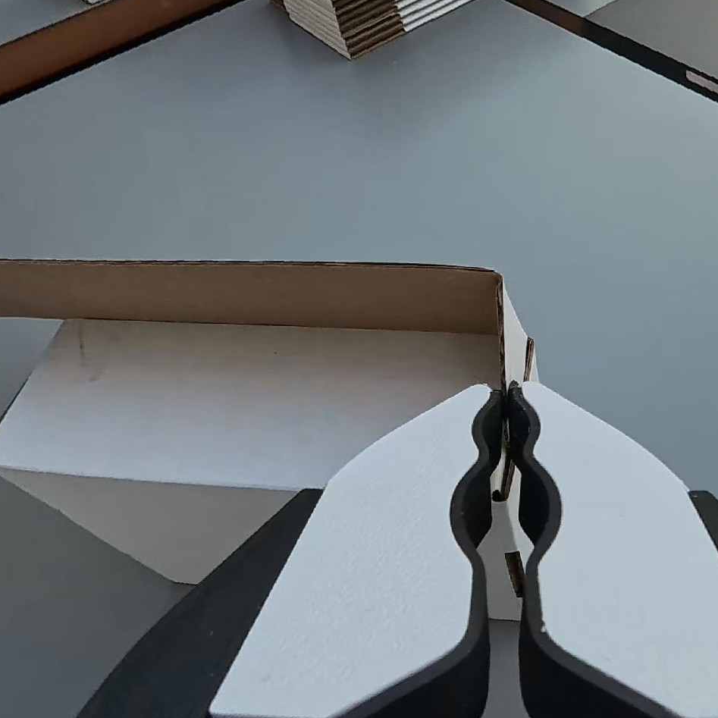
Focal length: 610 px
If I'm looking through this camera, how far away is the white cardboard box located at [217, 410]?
185 mm
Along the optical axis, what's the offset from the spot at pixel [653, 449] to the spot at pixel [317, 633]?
-169 mm
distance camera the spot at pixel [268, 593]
80 mm
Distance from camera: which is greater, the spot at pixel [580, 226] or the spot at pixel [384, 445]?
the spot at pixel [580, 226]
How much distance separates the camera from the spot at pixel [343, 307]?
175 mm
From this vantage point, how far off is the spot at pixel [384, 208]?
398 mm
